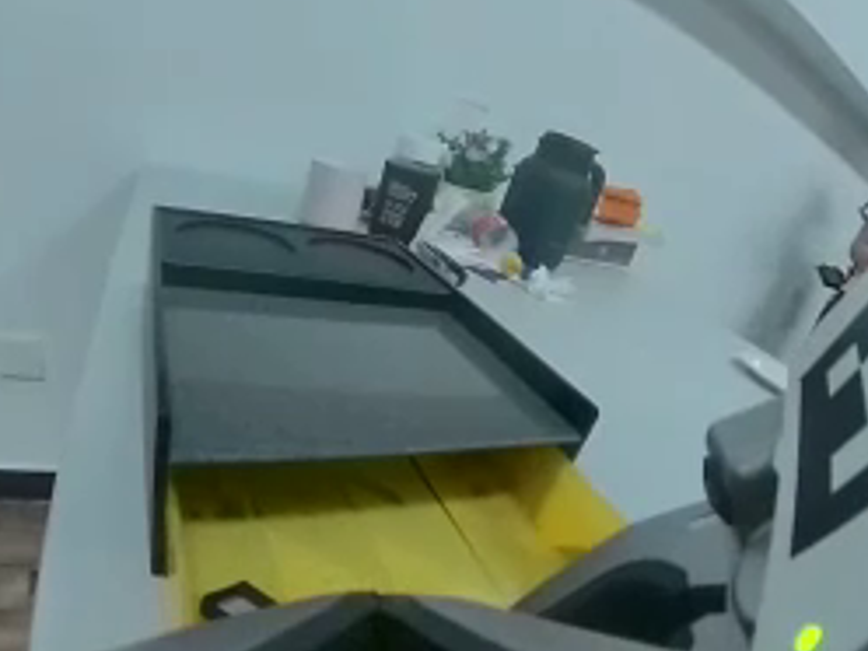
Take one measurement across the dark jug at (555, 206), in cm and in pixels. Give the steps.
Physical span ≈ 14.1 cm
Edges: (512, 184), (587, 222)
Apparent span = √((587 - 512)² + (222 - 184)²) = 84 px
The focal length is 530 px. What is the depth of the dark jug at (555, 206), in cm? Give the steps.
Distance from the camera = focal length · physical span / apparent span = 530 · 14.1 / 84 = 89.0 cm
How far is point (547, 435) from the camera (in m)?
0.259
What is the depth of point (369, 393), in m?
0.257
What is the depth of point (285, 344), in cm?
27.4
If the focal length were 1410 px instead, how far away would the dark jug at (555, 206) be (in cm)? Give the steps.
Distance from the camera = focal length · physical span / apparent span = 1410 · 14.1 / 84 = 236.7 cm
